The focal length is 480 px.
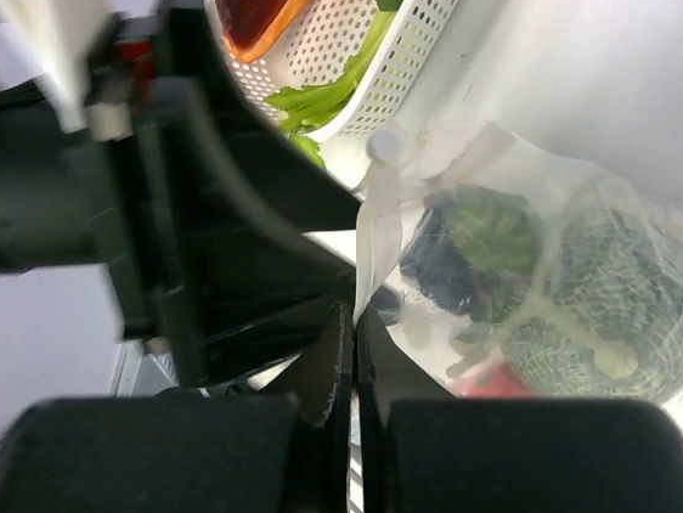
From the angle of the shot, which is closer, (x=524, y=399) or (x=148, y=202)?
(x=524, y=399)

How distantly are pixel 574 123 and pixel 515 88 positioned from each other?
5.5 centimetres

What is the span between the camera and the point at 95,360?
0.75 meters

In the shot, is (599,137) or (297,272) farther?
(599,137)

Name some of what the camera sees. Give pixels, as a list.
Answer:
- zip-top bag [538, 186]

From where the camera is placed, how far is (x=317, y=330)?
0.18 m

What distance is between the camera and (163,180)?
0.13 m

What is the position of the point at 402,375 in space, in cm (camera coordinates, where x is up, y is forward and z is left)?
(-2.2, 8.8, -1.1)

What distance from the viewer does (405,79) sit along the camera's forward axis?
0.40m

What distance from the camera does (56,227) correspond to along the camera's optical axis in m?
0.14

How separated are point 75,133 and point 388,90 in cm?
30.5

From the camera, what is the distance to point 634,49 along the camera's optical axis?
31.6 centimetres

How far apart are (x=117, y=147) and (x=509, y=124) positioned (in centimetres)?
31.8

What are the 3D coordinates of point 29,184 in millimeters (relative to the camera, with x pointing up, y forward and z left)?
(21, 139, 90)

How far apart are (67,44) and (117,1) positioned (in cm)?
50.0

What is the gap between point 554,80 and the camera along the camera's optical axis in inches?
13.75

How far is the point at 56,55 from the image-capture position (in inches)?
4.63

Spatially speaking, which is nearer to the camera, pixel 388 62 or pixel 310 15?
pixel 388 62
